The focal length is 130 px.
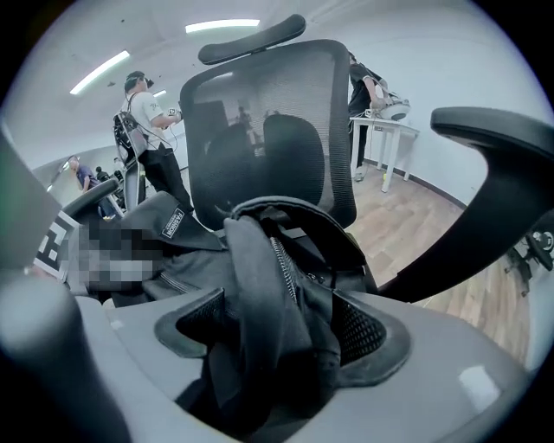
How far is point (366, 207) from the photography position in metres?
1.080

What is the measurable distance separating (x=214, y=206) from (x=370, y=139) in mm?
2726

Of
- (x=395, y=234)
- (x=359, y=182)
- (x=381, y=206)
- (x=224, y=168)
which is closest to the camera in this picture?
(x=224, y=168)

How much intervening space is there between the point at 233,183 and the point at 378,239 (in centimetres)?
98.9

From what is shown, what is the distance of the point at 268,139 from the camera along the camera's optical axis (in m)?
0.276

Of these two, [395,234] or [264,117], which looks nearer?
[264,117]

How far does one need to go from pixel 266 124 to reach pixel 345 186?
0.774ft

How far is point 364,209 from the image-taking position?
105.4cm

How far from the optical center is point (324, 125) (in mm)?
242

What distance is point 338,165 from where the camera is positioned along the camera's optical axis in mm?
256

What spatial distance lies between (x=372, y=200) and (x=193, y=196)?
4.803ft

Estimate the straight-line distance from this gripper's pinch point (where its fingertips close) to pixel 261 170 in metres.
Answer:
0.264

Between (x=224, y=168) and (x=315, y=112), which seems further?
(x=224, y=168)

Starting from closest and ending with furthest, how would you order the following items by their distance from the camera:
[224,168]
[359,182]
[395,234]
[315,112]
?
[315,112]
[224,168]
[395,234]
[359,182]

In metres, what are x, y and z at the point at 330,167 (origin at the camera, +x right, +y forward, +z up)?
(0.117, 0.264, 0.121)

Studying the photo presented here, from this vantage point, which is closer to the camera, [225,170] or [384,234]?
[225,170]

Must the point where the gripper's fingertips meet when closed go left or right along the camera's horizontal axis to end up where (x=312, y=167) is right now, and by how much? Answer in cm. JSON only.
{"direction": "right", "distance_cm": 8.5}

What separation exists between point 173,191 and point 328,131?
141.6 cm

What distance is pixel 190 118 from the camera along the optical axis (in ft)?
0.974

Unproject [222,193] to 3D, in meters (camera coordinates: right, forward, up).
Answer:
(-0.149, 0.336, 0.078)

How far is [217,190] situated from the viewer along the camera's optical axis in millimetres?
335

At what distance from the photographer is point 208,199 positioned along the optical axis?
0.348 metres

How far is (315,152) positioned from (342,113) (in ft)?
0.371

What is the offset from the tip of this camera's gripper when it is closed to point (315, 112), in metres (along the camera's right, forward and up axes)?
(0.094, 0.132, 0.303)

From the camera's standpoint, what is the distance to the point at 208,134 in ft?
0.994

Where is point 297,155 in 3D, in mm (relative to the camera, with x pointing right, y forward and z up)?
(46, 274, 151)
